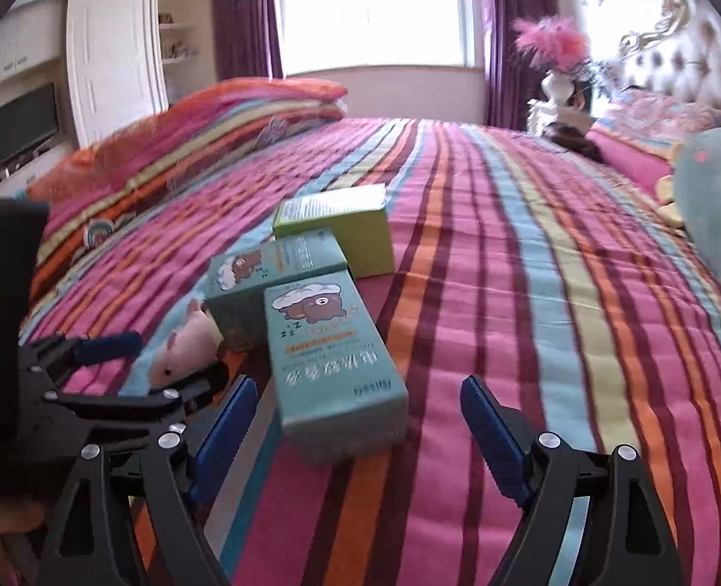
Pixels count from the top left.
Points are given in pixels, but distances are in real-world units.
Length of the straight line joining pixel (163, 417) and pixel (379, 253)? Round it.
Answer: 19 cm
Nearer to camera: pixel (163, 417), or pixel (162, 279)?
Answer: pixel (163, 417)
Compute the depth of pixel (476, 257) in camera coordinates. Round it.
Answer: 27 cm
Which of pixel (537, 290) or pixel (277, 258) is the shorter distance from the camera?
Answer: pixel (277, 258)
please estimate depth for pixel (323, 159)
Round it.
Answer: 57 cm
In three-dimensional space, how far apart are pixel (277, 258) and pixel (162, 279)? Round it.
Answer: 17 cm
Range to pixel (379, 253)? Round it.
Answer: 24 cm
